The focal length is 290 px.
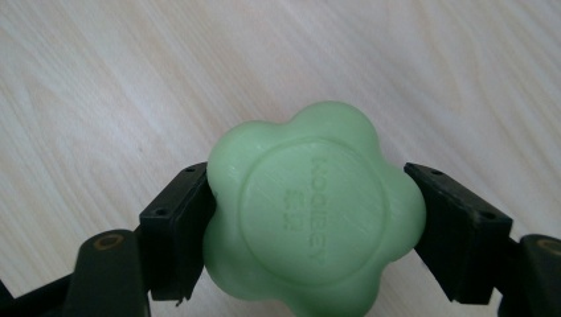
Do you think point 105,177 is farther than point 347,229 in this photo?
Yes

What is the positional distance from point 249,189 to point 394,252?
4.1cm

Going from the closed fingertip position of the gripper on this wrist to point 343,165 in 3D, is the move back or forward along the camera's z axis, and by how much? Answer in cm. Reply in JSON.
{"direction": "back", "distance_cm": 4.1}

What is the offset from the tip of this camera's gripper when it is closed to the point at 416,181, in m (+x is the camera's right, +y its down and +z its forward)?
(0.032, 0.001, -0.026)

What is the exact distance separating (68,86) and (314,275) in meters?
0.158

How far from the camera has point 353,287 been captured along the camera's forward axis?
0.072 m

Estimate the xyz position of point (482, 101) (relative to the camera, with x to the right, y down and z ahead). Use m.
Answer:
(0.105, -0.030, 0.149)

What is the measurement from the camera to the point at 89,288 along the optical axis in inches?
2.01

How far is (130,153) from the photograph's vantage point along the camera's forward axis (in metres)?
0.148

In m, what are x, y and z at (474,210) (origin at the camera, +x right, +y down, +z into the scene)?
(0.045, 0.012, 0.067)

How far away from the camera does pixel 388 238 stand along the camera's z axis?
73 millimetres

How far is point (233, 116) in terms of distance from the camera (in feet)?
0.488

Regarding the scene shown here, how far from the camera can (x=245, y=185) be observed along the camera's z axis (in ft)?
0.241

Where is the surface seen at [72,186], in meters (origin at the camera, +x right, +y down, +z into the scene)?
(-0.108, 0.015, 0.148)

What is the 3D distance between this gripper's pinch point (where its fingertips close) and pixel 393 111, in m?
0.069

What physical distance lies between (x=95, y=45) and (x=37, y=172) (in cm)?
7.3

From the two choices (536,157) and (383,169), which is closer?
(383,169)

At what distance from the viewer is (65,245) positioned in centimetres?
14.7

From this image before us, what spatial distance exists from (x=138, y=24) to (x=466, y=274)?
6.87 inches

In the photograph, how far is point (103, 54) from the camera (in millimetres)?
150

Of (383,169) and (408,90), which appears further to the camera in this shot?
(408,90)

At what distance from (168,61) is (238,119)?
0.157ft

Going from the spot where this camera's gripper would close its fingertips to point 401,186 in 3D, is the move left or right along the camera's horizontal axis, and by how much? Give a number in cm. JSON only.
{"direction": "right", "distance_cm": 2.4}

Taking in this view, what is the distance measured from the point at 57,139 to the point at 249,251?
136 mm

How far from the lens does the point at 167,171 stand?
5.82 inches
